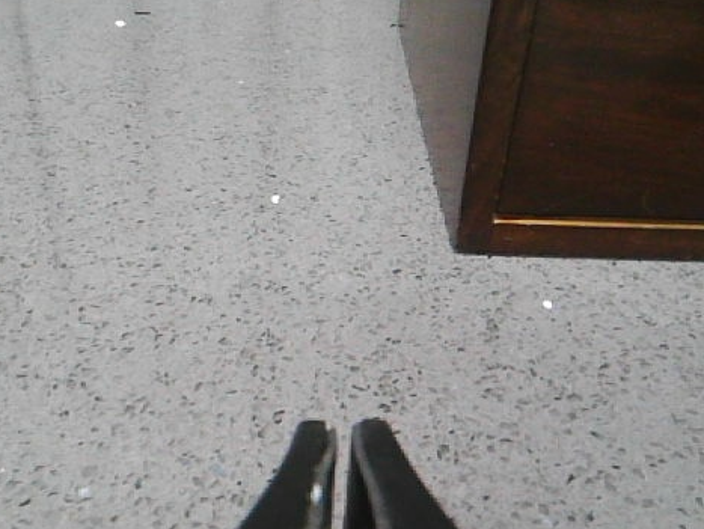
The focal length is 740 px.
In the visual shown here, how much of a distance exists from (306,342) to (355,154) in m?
0.115

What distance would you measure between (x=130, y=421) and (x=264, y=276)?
0.063 meters

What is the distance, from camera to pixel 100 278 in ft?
0.733

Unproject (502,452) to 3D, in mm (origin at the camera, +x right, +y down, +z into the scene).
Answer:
(36, 45, 180)

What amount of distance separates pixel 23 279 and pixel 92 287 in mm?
22

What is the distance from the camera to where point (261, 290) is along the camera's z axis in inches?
8.76

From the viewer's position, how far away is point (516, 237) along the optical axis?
0.811 feet

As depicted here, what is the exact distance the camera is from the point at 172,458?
0.570 ft

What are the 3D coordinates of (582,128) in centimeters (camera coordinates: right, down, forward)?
(7.1, -4.2, 23.0)

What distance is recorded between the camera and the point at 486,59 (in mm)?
220

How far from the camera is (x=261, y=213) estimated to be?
0.257 m

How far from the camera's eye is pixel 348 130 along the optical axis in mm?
316

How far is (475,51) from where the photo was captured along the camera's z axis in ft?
0.750

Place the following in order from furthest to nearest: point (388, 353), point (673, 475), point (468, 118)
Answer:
point (468, 118) > point (388, 353) > point (673, 475)

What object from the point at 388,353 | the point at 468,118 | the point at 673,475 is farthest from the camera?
the point at 468,118

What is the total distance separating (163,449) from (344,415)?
0.045 meters

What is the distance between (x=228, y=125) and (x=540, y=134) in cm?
13.9

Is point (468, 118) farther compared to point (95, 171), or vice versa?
point (95, 171)

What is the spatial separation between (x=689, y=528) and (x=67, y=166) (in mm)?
233

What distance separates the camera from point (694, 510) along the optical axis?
16.8 cm

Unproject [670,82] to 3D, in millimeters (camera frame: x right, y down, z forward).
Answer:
(95, -55, 223)

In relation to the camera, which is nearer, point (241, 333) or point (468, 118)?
point (241, 333)

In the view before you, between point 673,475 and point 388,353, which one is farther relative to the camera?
point 388,353
